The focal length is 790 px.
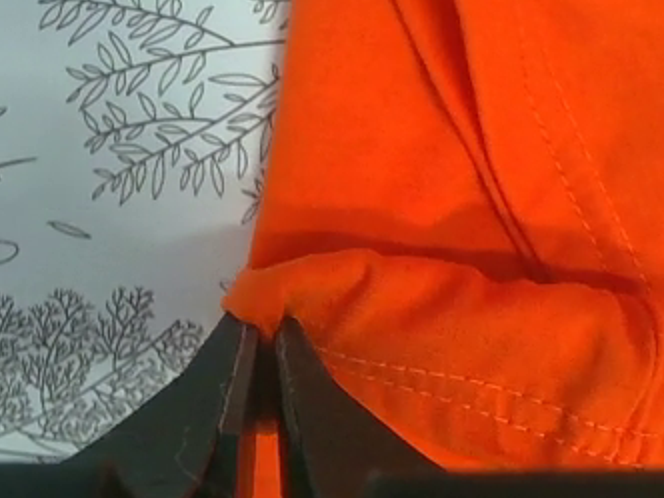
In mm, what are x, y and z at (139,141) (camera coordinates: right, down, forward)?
(-37, -21, 150)

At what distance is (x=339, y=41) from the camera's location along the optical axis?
0.146 meters

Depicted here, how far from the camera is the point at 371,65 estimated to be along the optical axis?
149mm

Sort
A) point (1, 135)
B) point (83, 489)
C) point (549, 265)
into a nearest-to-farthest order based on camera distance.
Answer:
point (83, 489), point (1, 135), point (549, 265)

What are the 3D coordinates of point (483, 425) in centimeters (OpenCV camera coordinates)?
(3.1, 3.6, 16.6)

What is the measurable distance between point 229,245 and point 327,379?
0.196 ft

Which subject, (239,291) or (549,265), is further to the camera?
(549,265)

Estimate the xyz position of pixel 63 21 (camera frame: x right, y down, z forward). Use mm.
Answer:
(-49, -42, 139)

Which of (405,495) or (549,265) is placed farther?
(549,265)

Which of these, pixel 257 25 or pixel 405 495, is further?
pixel 257 25

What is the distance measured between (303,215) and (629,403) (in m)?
0.079

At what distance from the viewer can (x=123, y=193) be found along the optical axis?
0.153 m

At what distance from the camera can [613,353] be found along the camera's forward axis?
165mm

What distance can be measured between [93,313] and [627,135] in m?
0.114

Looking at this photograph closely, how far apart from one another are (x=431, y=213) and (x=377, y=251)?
0.013m

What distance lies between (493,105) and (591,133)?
0.022m

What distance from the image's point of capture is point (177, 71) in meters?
0.147

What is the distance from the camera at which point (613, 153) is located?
6.28 inches

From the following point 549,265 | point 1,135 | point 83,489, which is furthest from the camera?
point 549,265

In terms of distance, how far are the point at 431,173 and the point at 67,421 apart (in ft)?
0.309

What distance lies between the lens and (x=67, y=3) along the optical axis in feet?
0.454

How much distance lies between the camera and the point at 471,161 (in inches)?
6.22

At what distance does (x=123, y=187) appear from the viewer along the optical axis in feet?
0.499
